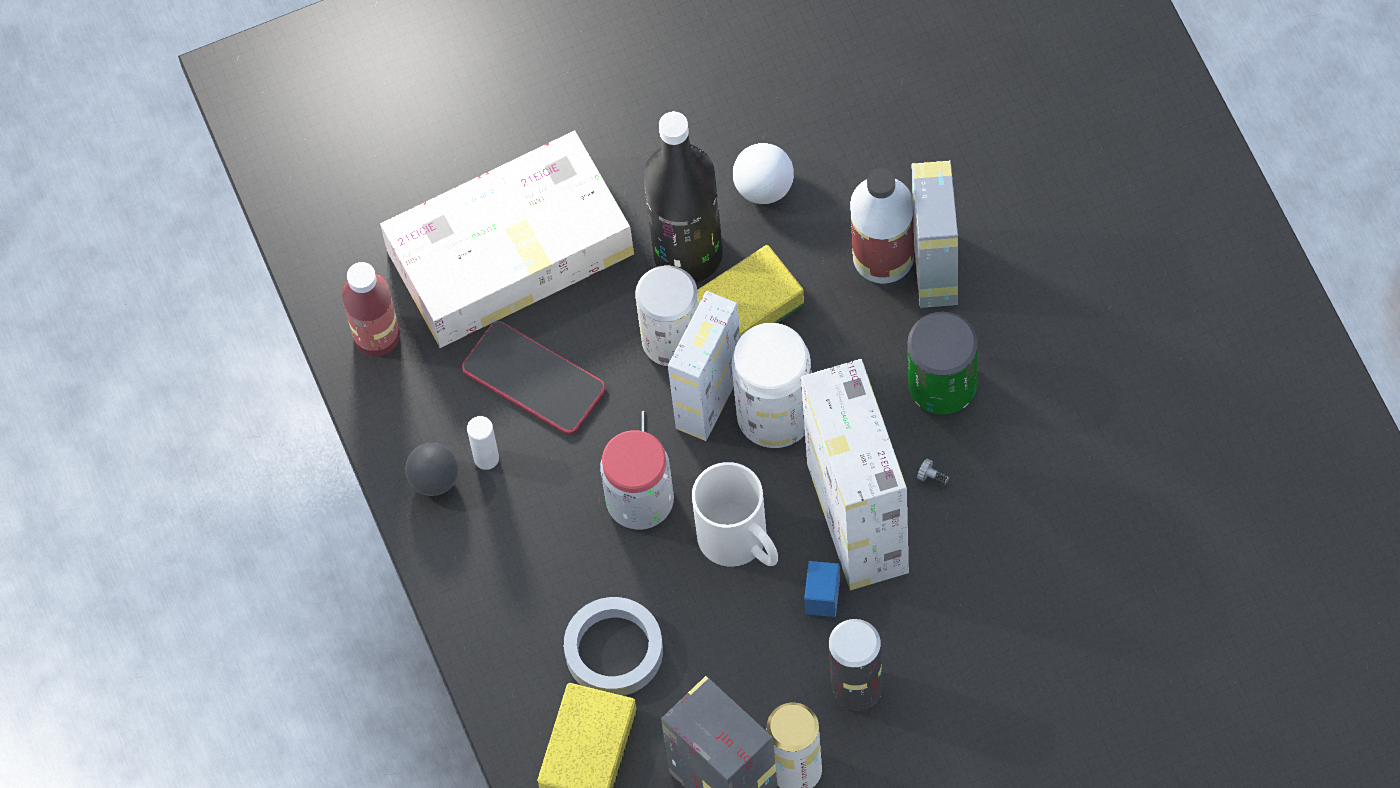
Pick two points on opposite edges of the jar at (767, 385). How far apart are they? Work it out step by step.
True span: about 7.1 cm
Endpoints: (734, 385), (801, 385)
Apparent span = 801 - 734 = 67 px
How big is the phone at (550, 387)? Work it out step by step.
True span: about 14.7 cm
Endpoints: (477, 344), (590, 411)
Apparent span = sqrt((590 - 477)^2 + (411 - 344)^2) = 131 px
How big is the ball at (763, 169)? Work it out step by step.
True span: about 6.5 cm
Endpoints: (763, 143), (763, 203)
Apparent span = 203 - 143 = 60 px
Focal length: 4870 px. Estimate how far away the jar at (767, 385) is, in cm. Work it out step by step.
Depth = focal length * true span / apparent span = 4870 * 7.1 / 67 = 516.1 cm
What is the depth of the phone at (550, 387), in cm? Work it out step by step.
Depth = focal length * true span / apparent span = 4870 * 14.7 / 131 = 546.5 cm
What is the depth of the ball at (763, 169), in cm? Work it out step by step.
Depth = focal length * true span / apparent span = 4870 * 6.5 / 60 = 527.6 cm
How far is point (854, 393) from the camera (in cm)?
499.7
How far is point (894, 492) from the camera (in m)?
4.952
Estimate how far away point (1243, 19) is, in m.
6.329
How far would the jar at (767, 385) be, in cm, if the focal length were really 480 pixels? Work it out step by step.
Depth = focal length * true span / apparent span = 480 * 7.1 / 67 = 50.9 cm
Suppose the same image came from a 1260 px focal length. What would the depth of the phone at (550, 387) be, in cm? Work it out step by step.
Depth = focal length * true span / apparent span = 1260 * 14.7 / 131 = 141.4 cm
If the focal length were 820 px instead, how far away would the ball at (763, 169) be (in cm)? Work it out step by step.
Depth = focal length * true span / apparent span = 820 * 6.5 / 60 = 88.8 cm
